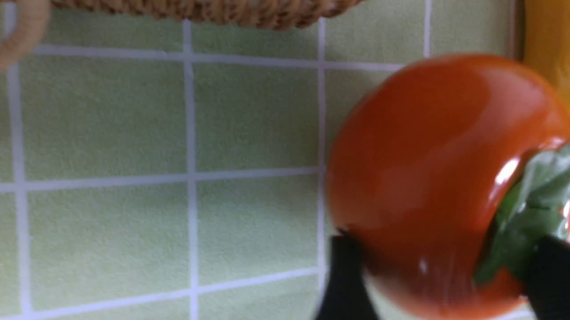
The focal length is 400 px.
1. Depth of pixel (107,168) minus depth of pixel (506,226)? In centimetres, please. Digits only.
2.5
2. Work out how far pixel (58,182) is from the camera's viewpoint. In centimetres, please. Digits only.
11.7
3. Is the separation between pixel (231,96) and the camera under 8 centimetres?
no
4. Tell me the distance from the camera to pixel (78,12). In centimetres, please. Digits only.
11.7
5. For this image, determine the depth of pixel (547,237). In centimetres, please. Digits only.
10.1
6. Camera-to-pixel (388,131) range? In centimetres, please. Digits only.
10.4
7. How far off is pixel (58,182) from pixel (107,168)? In centimetres, please. Digits only.
1.3
8. I want to know how far pixel (231,96) is from pixel (506,226). In centimetres, please. Digits only.
9.0
